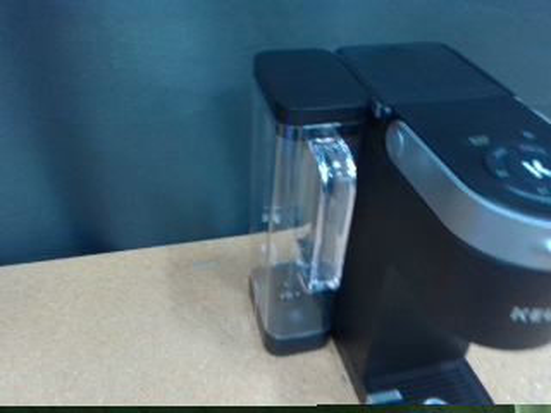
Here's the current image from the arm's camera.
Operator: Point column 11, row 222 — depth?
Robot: 25.9 in
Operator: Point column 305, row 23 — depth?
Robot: 22.9 in
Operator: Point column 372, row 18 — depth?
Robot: 23.6 in
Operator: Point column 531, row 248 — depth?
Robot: 12.1 in
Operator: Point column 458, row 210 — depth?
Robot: 12.9 in
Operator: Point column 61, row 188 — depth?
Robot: 25.3 in
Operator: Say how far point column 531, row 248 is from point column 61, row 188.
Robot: 21.0 in
